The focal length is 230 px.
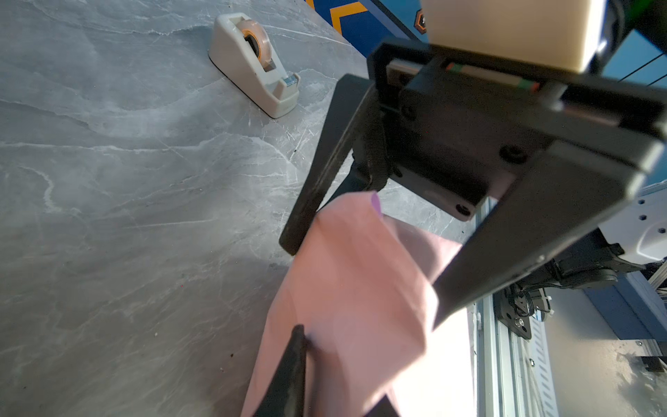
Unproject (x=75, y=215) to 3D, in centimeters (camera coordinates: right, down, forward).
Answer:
(-18.5, 0.8, 17.3)

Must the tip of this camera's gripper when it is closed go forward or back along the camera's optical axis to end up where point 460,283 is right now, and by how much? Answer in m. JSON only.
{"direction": "back", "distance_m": 0.025}

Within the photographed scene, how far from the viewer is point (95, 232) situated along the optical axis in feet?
0.573

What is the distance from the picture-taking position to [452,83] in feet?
0.284

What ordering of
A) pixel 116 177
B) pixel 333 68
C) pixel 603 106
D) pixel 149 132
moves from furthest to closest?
1. pixel 333 68
2. pixel 149 132
3. pixel 116 177
4. pixel 603 106

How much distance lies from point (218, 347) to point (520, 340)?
427mm

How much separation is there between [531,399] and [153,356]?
1.476ft

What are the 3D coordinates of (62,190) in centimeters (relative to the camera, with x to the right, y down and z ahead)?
(-19.8, -1.0, 17.6)

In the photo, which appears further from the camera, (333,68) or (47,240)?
(333,68)

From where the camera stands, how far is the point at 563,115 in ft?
0.222

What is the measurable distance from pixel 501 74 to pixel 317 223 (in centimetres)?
8.5

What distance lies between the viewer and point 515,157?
0.078 m

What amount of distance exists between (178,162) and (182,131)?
0.037 m

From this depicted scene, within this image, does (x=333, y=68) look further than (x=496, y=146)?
Yes

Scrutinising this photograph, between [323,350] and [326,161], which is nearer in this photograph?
[323,350]

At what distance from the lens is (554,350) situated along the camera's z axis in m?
0.391

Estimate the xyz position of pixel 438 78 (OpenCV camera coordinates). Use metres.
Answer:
(0.044, -0.045, 0.090)

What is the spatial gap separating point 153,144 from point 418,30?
0.553m

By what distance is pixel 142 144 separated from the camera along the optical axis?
0.218 metres

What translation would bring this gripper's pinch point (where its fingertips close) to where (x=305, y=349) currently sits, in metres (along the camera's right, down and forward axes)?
(-0.006, -0.003, -0.012)

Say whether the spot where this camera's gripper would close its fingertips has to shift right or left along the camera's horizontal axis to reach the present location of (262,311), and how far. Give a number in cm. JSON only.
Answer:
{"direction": "left", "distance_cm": 5.4}

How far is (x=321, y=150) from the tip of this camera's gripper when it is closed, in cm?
7.4

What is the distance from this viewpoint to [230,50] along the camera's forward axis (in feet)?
0.914

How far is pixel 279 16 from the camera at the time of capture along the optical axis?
1.393 feet

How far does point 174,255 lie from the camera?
19.2cm

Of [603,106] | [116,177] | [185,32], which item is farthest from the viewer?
[185,32]

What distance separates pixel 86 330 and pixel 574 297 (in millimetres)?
796
